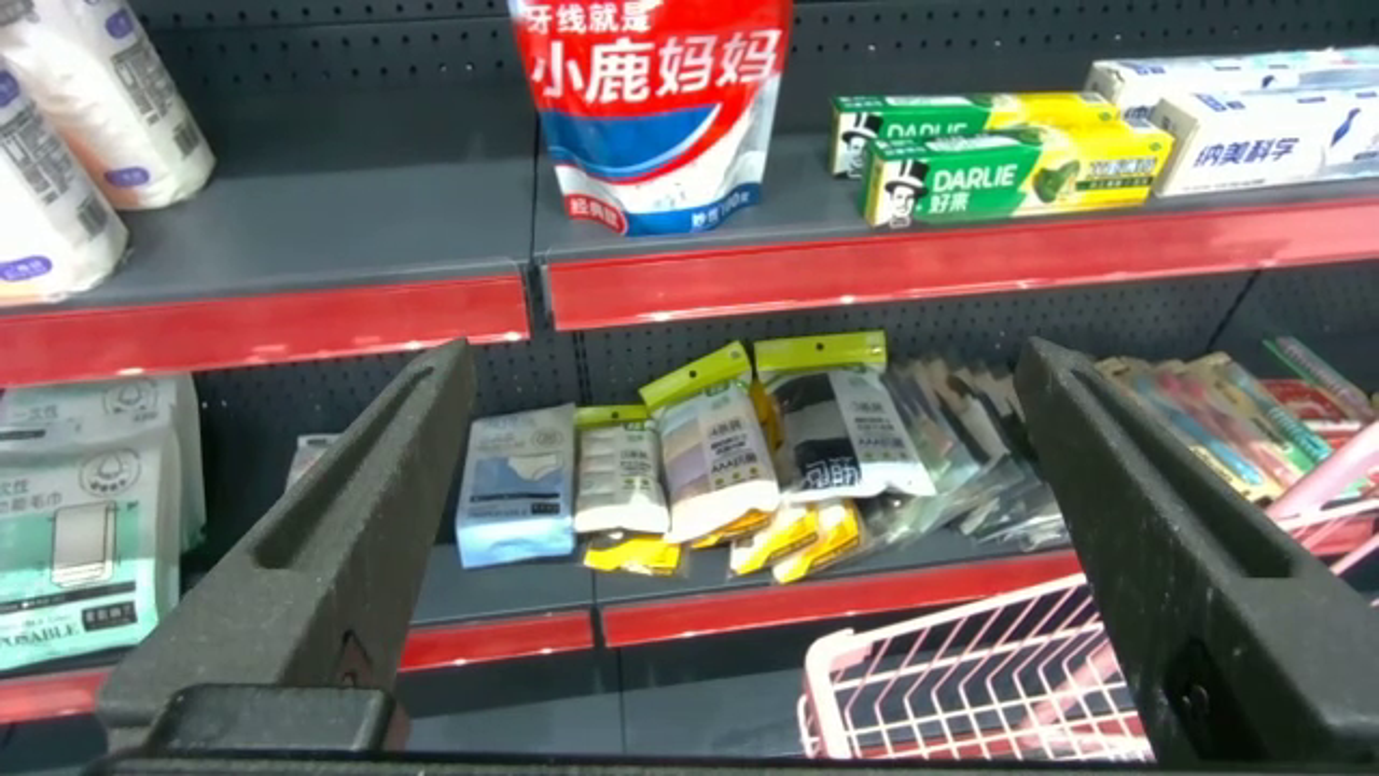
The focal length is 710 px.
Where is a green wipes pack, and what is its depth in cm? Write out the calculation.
Position in the image: (89, 483)
Opposite edges: (90, 432), (90, 652)
Size in the image = 652 - 432 = 220 px
Real size ≈ 21.2 cm
Depth = focal length * real size / size in the image = 710 * 21.2 / 220 = 68.4 cm
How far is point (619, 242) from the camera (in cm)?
41.4
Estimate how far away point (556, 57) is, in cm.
36.0
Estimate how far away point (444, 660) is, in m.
0.71
